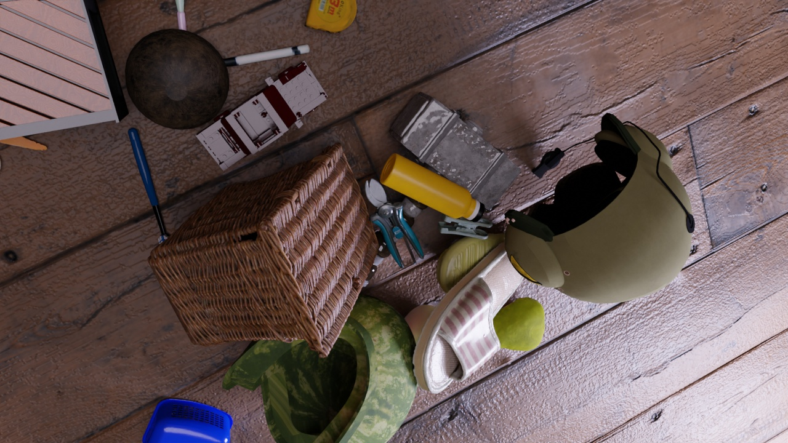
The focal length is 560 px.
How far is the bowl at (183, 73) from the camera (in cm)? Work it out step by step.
Edge pixels: (125, 79), (229, 79)
Actual span ~ 12.5 cm
Span in pixels = 229 - 125 = 104 px
Distance = focal length * actual span / span in pixels = 560 * 12.5 / 104 = 67.3 cm
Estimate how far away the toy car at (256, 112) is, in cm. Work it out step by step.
Edge pixels: (212, 158), (315, 77)
Actual span ~ 16.8 cm
Span in pixels = sqrt((315 - 212)**2 + (158 - 77)**2) = 131 px
Distance = focal length * actual span / span in pixels = 560 * 16.8 / 131 = 71.8 cm
